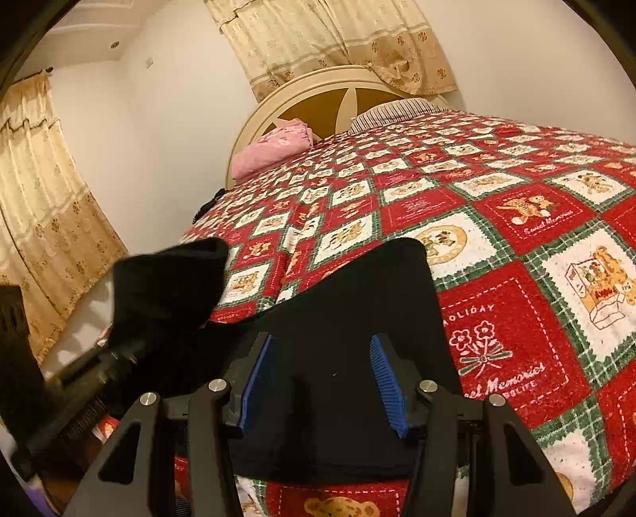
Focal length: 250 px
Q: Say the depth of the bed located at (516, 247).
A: That's 12.5 centimeters.
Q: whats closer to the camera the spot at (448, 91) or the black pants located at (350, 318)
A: The black pants located at (350, 318) is in front.
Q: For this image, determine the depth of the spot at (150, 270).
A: The camera is 14.3 centimeters from the spot at (150, 270).
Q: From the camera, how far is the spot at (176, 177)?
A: Close to 187.7 centimeters.
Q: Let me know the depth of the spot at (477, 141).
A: About 44.1 centimeters from the camera.
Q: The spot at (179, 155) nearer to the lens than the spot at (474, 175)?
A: No.
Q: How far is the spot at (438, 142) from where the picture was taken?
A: Estimated at 53.2 centimeters.
